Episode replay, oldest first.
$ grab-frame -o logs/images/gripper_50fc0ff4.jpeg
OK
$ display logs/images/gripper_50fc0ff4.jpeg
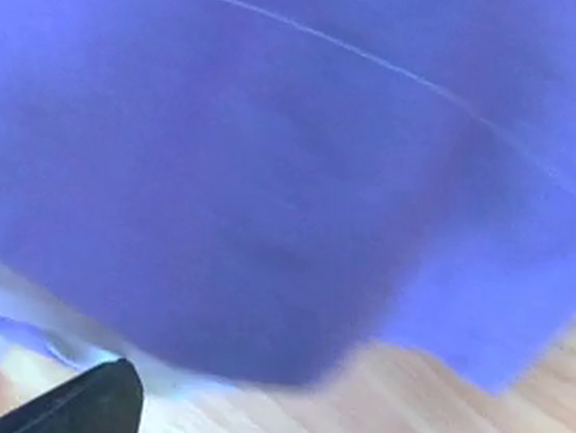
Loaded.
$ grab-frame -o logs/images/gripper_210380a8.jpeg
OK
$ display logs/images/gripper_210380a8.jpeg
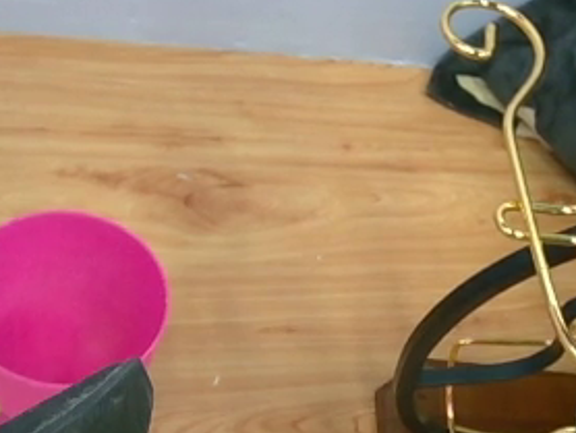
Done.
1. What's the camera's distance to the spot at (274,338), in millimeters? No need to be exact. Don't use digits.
five hundred thirty-eight millimetres
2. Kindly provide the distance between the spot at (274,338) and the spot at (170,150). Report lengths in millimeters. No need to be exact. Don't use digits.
one hundred sixty-seven millimetres
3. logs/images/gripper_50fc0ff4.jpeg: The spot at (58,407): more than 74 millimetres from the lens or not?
yes
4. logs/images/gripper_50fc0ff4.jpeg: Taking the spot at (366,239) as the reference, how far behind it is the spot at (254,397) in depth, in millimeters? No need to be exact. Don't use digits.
seventy-three millimetres
